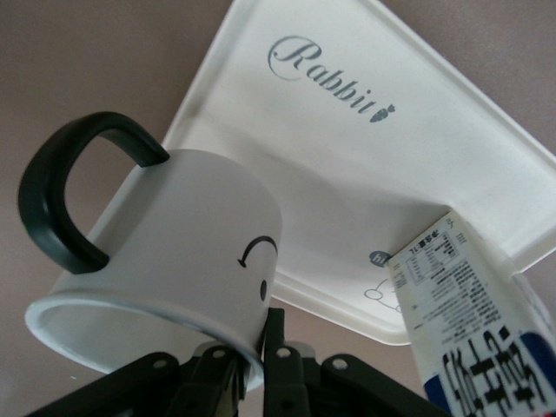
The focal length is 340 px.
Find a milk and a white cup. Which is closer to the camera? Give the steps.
Milk: at (468, 329), depth: about 19.1 cm
White cup: at (173, 252), depth: about 12.4 cm
Compare the depths: 12.4 < 19.1
Closer to the camera: white cup
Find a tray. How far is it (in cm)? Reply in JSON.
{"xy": [347, 157], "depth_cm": 23.8}
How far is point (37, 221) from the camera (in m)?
0.097
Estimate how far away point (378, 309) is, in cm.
33.1
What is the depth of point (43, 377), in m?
0.391
